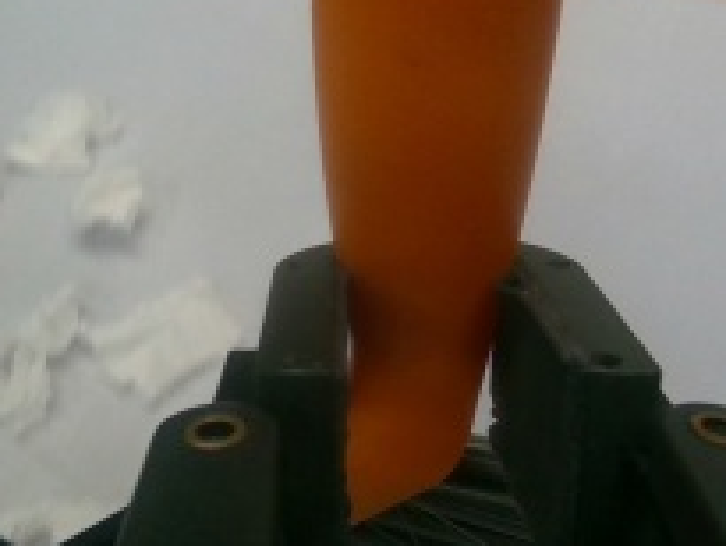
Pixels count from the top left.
What distance is the point at [554, 214] from the camera at? Roughly is fine.
Approximately 28 cm.
how far away is the point at [309, 501] from the camera in this shot
Roughly is fine.
Approximately 8 cm.
Which of these two is further from the camera: the point at [550, 522], the point at [189, 214]?
The point at [189, 214].
The point at [189, 214] is how far from the point at [554, 214]? Roughly is fine.
Approximately 14 cm.
